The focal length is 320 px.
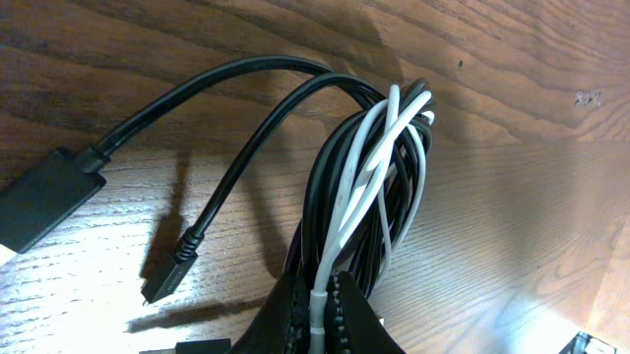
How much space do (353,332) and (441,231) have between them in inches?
7.52

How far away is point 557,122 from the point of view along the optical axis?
0.31 meters

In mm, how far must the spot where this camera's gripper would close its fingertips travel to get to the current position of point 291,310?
24

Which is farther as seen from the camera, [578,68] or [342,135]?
[578,68]

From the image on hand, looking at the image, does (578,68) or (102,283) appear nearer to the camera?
(102,283)

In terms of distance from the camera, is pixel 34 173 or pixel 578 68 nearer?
pixel 34 173

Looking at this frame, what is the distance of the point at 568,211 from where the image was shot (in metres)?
0.42

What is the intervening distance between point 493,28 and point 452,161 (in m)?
0.09

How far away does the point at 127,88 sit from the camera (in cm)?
9.6

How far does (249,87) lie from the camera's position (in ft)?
0.39

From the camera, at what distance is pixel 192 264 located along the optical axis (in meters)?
0.12

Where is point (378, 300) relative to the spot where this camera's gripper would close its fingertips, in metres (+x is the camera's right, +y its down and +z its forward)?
(0.041, 0.047, 0.113)

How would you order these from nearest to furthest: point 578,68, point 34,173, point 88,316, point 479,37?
point 34,173
point 88,316
point 479,37
point 578,68

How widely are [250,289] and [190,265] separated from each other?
0.03 metres

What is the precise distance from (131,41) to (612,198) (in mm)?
750

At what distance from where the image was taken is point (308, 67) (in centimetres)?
12.3

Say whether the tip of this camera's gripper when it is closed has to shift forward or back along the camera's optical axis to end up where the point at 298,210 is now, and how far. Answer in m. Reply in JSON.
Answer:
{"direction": "forward", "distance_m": 0.053}

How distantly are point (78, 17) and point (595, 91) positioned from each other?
461mm

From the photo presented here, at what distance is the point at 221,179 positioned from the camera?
12.2 centimetres

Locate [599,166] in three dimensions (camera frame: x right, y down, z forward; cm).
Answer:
(40.4, -1.5, 45.1)

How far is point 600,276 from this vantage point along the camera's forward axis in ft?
2.39

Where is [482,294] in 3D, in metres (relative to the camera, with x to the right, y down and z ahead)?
(0.165, 0.117, 0.317)

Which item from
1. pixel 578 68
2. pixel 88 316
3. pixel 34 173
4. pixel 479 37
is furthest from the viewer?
pixel 578 68

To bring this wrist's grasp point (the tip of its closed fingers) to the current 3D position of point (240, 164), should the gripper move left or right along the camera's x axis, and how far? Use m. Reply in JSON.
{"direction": "left", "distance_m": 0.026}

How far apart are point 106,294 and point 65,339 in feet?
0.06

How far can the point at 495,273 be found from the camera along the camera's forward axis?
1.055 ft

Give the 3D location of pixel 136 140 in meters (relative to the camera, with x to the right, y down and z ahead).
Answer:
(-0.058, -0.012, 0.102)
